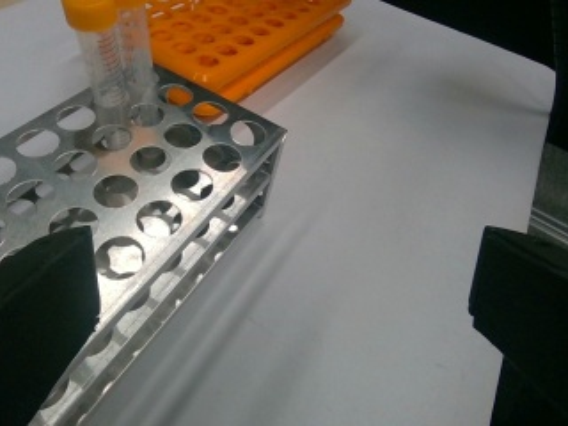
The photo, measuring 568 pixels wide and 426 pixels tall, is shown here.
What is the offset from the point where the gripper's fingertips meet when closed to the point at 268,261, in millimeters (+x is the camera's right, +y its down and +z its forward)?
(-9, 23, 129)

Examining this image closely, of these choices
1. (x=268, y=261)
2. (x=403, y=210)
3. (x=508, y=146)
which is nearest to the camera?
(x=268, y=261)

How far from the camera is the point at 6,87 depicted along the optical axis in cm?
28.4

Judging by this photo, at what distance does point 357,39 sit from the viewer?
0.438 meters

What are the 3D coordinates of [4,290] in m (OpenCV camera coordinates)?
(-0.045, 0.012, 0.058)

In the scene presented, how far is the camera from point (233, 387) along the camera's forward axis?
0.634 ft

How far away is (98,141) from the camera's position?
17.6 centimetres

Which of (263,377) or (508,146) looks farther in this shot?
(508,146)

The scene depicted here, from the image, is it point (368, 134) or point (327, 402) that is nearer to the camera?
point (327, 402)

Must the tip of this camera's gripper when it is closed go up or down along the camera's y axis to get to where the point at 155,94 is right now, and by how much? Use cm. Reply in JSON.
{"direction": "up", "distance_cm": 7.1}

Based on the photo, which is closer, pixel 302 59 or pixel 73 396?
pixel 73 396

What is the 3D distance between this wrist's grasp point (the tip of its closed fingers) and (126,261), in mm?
68

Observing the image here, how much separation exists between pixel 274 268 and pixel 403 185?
13.5cm

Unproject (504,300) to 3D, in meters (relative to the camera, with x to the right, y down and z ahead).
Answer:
(0.043, 0.017, 0.079)

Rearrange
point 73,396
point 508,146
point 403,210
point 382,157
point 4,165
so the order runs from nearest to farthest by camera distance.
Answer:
point 73,396
point 4,165
point 403,210
point 382,157
point 508,146

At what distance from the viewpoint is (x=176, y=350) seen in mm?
197

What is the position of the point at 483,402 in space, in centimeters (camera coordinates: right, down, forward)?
(10.8, 10.3, 22.0)

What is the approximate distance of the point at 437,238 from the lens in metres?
0.286

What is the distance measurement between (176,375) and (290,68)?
11.76 inches

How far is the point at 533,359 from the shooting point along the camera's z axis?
75 millimetres

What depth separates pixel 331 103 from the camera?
0.358 metres

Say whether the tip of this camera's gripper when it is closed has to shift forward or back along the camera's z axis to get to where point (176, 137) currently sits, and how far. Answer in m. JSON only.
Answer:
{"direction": "forward", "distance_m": 0.080}

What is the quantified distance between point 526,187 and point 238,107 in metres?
0.266

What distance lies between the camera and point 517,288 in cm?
7.7

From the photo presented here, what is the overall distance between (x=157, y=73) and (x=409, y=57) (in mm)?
318

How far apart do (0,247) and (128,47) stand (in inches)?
4.40

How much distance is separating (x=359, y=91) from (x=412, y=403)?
0.276m
